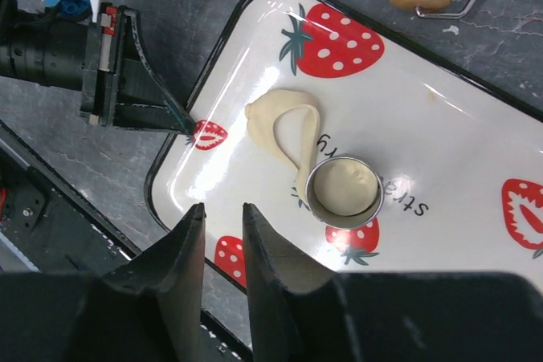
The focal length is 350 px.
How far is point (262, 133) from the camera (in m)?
0.326
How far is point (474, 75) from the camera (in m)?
0.260
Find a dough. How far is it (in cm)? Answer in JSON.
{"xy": [282, 100], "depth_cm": 31.4}
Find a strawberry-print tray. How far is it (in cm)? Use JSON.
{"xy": [468, 157], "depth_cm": 27.1}
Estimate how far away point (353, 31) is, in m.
0.284
